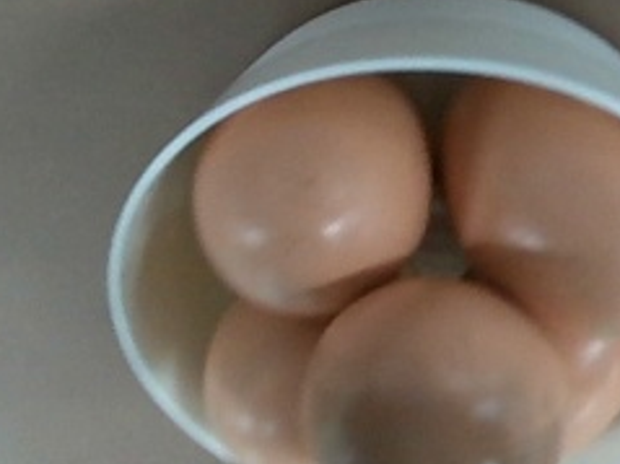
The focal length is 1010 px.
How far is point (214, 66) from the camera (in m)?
0.207
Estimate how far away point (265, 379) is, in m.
0.190
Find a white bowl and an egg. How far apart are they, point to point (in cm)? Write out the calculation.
White bowl: at (426, 40), depth ≈ 16.1 cm
Egg: at (310, 182), depth ≈ 16.2 cm
Difference across the image ≈ 3.0 cm
Depth difference = 16.2 − 16.1 = 0.1 cm
Distance = √(difference across the image² + depth difference²) = √(3.0² + 0.1²) = 3.0 cm
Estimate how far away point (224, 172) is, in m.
0.163
